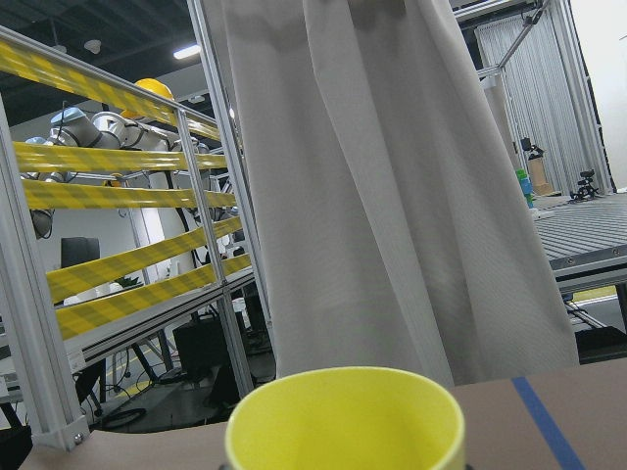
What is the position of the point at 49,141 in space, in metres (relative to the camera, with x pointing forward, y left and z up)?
(1.626, 0.946, 0.342)

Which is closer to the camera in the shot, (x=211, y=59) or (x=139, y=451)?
(x=139, y=451)

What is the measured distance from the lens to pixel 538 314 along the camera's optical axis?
31.80 inches

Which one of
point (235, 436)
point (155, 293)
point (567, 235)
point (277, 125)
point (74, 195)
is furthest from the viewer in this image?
point (155, 293)

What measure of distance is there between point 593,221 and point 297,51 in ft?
2.981

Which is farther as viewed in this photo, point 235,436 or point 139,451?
point 139,451

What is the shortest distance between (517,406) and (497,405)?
1.3cm

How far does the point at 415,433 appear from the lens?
0.537 feet

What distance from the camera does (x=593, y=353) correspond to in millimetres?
1114

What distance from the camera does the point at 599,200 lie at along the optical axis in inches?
69.85

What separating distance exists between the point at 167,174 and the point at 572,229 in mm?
1690

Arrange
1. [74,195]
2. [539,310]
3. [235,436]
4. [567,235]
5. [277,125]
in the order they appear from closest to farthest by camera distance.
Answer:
[235,436], [539,310], [277,125], [567,235], [74,195]

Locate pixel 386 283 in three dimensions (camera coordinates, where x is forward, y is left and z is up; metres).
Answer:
(0.920, -0.148, -0.094)

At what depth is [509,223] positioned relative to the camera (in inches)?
32.25

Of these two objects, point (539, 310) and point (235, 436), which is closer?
point (235, 436)

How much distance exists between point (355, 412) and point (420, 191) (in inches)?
31.36

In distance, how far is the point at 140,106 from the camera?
1925mm

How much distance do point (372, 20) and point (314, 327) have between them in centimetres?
64.8

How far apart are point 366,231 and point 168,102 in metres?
1.533

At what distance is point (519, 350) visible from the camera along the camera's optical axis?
82.1 cm

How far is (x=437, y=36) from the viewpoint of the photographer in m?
0.815

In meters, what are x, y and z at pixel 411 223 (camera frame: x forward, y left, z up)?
(0.926, -0.200, 0.027)

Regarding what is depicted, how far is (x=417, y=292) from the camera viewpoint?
2.740ft
